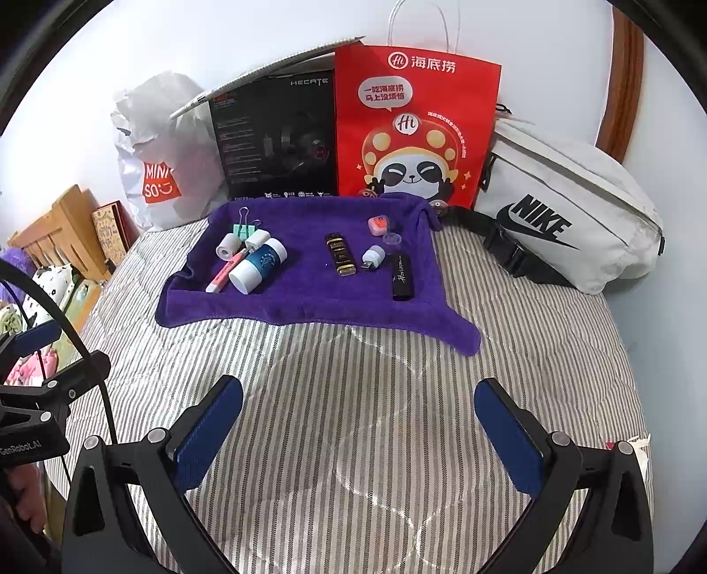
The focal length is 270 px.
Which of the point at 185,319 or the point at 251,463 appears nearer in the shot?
the point at 251,463

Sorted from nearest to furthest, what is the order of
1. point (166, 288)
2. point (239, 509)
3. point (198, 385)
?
point (239, 509) → point (198, 385) → point (166, 288)

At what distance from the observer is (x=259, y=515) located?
0.168 m

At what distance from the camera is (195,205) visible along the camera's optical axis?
1.361ft

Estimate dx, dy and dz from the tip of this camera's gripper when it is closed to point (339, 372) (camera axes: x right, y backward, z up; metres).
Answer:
(-0.021, -0.135, -0.036)

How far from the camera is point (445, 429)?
22.3cm

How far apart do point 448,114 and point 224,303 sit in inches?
15.25

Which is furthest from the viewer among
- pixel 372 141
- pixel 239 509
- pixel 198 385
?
pixel 372 141

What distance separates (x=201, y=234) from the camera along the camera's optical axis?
0.420 m

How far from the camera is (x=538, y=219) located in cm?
32.6

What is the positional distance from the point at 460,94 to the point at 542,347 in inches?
13.88

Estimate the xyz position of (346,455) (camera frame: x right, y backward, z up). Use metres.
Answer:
(-0.011, -0.210, -0.136)

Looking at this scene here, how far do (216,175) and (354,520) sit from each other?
21.37 inches

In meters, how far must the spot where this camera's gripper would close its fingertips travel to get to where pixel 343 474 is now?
0.134

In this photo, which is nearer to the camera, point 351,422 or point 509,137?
point 351,422

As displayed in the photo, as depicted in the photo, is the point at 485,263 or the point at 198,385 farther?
the point at 485,263

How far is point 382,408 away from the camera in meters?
0.240

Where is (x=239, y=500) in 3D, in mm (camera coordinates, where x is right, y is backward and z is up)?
(-106, -175, -179)

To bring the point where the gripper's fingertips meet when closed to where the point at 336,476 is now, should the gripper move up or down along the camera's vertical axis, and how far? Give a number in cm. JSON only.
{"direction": "down", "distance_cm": 11.5}

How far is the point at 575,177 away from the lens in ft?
0.846

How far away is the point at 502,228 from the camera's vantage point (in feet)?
1.150

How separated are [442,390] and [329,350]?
0.402 feet

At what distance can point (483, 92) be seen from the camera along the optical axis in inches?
10.45

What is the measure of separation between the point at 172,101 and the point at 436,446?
2.001 ft

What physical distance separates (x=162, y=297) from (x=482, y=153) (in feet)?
1.644

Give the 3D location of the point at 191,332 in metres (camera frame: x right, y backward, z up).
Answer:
(-0.208, -0.291, -0.040)

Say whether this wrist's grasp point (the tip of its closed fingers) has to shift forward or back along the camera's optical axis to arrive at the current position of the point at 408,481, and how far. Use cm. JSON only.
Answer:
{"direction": "forward", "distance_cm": 6.4}
